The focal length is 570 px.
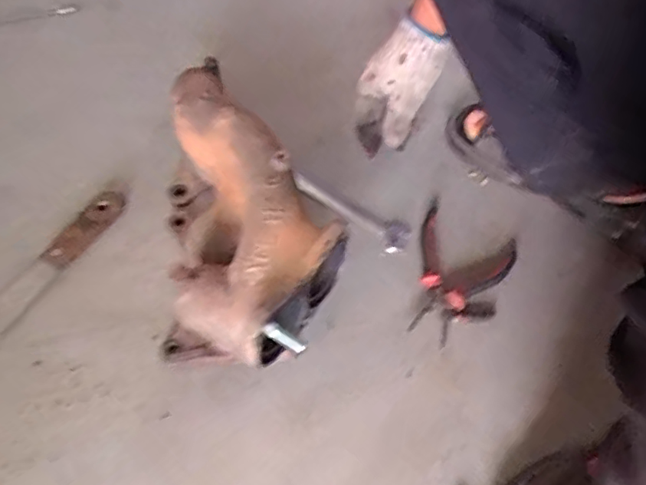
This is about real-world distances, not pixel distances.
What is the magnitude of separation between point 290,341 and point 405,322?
0.657 feet

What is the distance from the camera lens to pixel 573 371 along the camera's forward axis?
54.6 cm

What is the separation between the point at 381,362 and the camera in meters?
0.548

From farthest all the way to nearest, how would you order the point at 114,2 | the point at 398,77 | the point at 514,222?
the point at 114,2 → the point at 514,222 → the point at 398,77

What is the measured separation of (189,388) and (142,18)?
743 mm

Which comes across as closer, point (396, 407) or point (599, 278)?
point (396, 407)

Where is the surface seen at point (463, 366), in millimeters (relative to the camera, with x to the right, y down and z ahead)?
(137, 121, 547)

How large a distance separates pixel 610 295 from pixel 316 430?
0.342 m

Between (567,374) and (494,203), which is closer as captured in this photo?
(567,374)

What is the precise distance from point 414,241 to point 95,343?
0.343 metres

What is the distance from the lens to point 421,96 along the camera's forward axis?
576mm

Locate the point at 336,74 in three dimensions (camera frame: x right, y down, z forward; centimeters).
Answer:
(1.9, -23.5, 80.2)

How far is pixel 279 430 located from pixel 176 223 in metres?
0.248

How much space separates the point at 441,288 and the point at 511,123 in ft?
0.575

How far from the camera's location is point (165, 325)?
563 millimetres

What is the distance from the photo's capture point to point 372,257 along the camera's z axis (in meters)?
0.613

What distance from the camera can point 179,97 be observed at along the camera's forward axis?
1.804ft

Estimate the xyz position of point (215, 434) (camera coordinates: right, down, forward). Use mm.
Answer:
(-98, 175, 516)

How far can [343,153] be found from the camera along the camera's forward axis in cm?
67.0

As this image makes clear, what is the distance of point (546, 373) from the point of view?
1.788ft

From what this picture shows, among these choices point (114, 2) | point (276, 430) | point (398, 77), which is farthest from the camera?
point (114, 2)

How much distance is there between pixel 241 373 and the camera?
537mm

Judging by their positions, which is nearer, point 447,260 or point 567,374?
point 567,374
